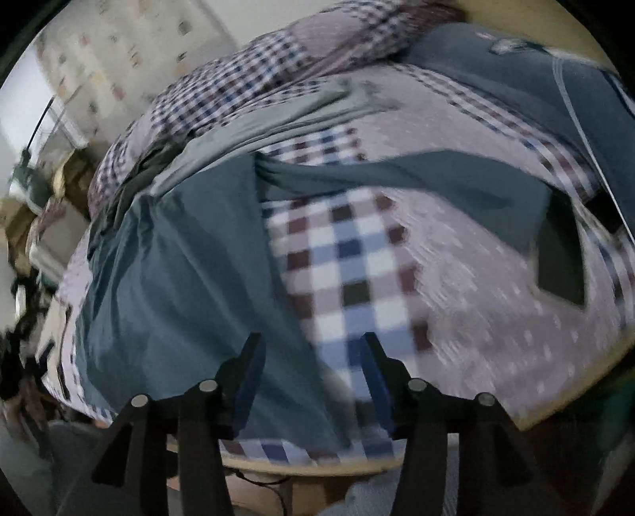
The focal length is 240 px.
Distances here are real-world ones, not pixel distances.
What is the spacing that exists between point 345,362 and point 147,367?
0.236 meters

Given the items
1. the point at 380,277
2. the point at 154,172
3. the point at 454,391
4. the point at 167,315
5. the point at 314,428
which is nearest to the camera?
the point at 454,391

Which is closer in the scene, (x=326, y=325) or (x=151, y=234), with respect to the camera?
(x=326, y=325)

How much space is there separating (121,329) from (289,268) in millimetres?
276

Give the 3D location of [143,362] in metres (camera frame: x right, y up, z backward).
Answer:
(-0.210, -0.108, -0.234)

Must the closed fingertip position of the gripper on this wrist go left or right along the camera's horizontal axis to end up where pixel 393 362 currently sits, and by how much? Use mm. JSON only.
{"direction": "right", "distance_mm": 30}

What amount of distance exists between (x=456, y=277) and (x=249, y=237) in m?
0.215

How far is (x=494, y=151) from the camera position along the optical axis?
9.52 inches

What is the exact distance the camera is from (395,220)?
22.0 cm

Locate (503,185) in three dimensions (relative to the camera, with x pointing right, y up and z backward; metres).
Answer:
(0.206, 0.096, -0.190)

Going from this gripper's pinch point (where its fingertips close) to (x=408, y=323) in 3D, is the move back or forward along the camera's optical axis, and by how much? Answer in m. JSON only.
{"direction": "forward", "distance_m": 0.037}

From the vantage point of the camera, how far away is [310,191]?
0.286 m

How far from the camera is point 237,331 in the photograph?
21.0 cm

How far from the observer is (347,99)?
1.416 ft

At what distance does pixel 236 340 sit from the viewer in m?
0.211

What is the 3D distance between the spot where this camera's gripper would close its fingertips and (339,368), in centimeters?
5.2

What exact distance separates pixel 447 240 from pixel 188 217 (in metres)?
0.338

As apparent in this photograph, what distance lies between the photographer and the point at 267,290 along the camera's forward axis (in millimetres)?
225

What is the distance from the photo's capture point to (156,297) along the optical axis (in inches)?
10.43

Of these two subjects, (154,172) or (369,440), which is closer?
(369,440)

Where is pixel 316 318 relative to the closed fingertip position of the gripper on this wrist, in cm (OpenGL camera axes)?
(0.2, 0.1, -6.5)

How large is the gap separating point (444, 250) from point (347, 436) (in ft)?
0.546

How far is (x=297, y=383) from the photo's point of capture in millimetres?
172

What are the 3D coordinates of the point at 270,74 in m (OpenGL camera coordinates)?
(-0.141, 0.667, -0.603)

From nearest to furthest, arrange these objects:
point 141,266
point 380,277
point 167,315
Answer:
point 380,277, point 167,315, point 141,266

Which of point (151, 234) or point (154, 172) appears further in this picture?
point (154, 172)

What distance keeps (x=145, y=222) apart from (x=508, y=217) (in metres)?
0.546
